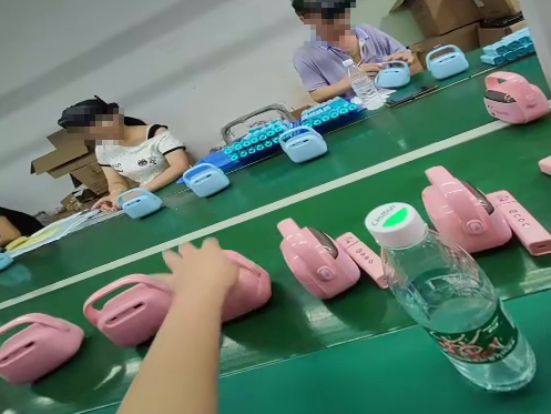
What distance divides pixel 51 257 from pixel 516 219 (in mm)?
2147

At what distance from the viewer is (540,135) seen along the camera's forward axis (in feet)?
1.79

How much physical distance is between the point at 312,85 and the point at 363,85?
0.37 metres

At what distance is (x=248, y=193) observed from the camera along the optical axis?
3.646 feet

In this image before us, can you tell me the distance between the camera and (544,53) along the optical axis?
50.7cm

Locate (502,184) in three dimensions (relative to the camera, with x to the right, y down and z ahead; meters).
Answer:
(0.339, -0.043, 0.492)

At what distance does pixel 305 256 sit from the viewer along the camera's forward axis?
0.43m

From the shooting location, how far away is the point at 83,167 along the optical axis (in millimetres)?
3867

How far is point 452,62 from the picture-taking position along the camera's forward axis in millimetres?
962

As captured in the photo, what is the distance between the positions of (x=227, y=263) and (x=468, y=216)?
0.28 metres

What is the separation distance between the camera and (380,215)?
213 mm

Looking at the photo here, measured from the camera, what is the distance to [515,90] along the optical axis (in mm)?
529

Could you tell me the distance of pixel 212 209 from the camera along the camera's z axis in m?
1.18

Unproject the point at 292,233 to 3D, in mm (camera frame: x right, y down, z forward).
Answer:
(23, 42, 455)

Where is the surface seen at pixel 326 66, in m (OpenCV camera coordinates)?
(0.212, -0.765, 1.308)
